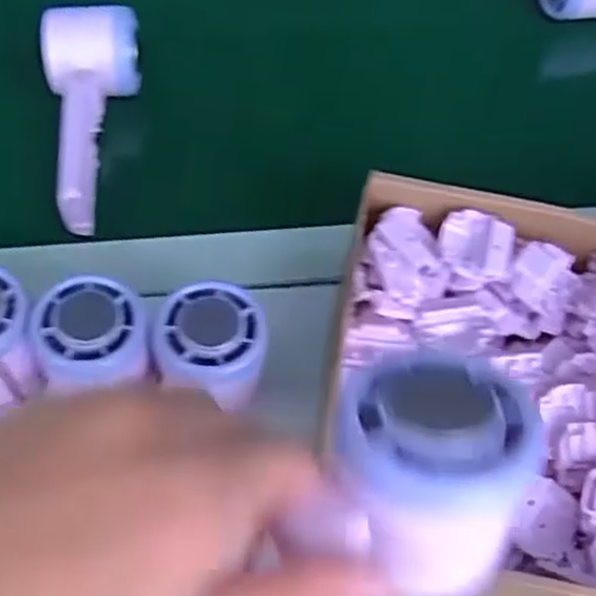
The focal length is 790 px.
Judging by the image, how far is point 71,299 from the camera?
1.258 feet

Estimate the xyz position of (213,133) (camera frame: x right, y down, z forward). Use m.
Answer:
(-0.164, -0.315, 1.549)

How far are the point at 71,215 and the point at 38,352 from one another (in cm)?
12.5

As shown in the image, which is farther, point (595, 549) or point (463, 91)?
point (463, 91)

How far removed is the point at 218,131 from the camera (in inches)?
60.90

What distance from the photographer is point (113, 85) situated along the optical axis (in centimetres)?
53.1

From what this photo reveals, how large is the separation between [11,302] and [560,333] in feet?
0.91

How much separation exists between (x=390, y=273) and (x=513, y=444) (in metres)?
0.20

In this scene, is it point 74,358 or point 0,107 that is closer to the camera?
point 74,358

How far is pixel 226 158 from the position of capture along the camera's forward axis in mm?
1566

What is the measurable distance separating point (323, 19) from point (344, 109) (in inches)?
6.25

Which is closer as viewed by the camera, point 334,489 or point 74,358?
point 334,489

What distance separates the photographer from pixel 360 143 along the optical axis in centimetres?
151.6

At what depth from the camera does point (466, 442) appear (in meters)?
0.20

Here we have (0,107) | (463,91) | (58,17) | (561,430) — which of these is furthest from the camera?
(463,91)

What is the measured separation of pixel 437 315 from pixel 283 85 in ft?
3.85

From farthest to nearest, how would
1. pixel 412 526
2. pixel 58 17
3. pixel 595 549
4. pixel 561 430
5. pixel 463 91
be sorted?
pixel 463 91, pixel 58 17, pixel 561 430, pixel 595 549, pixel 412 526

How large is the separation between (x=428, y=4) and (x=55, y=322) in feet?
3.74

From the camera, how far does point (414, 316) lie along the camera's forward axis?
0.41 meters

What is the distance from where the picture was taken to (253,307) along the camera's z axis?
0.39 meters

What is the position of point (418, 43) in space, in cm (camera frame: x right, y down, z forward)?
(20.4, -42.9, 139.0)

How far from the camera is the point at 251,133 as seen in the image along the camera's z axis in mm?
1545

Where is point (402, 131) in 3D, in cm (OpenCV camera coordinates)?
(19.0, -30.2, 147.9)
